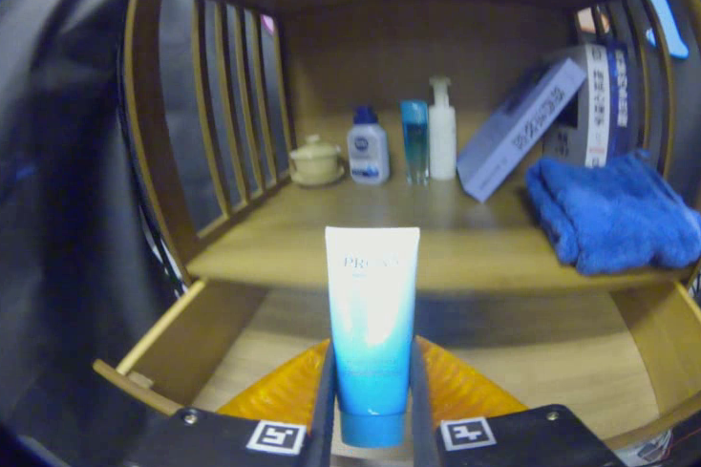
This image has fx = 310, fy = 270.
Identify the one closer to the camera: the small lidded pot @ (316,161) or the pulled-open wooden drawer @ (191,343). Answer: pulled-open wooden drawer
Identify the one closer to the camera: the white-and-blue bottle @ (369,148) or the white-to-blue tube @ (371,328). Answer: white-to-blue tube
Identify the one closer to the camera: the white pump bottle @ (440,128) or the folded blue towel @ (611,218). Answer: folded blue towel
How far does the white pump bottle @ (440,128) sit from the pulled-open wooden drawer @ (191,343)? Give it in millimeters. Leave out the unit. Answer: 443
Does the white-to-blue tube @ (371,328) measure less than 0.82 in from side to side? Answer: no
